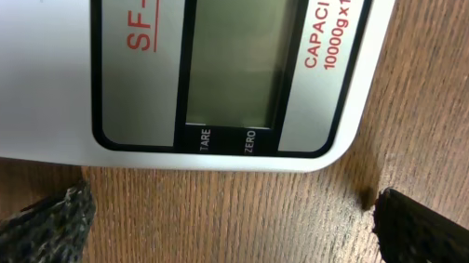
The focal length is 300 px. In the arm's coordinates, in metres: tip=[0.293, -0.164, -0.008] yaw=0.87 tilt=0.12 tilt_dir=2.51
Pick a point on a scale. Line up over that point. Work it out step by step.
Scale: pixel (159, 47)
Spot straight below the gripper: (237, 196)
Error right in the picture: about -0.015 m
Error up in the picture: about 0.052 m
Picture right, in the arm's axes = (cos(yaw), sin(yaw)) = (cos(0.87), sin(0.87)) = (0.645, 0.764)
Picture up, in the arm's axes = (-sin(yaw), cos(yaw)) = (-0.764, 0.645)
Move = error right * picture right + error up * picture up = -0.015 * (0.645, 0.764) + 0.052 * (-0.764, 0.645) = (-0.049, 0.022) m
New position = tip + move = (0.293, -0.164) + (-0.049, 0.022) = (0.244, -0.142) m
Distance to move = sqrt((-0.049)^2 + 0.022^2) = 0.054 m
Lined up already (within 0.02 m)? 0.054 >= 0.02, so no
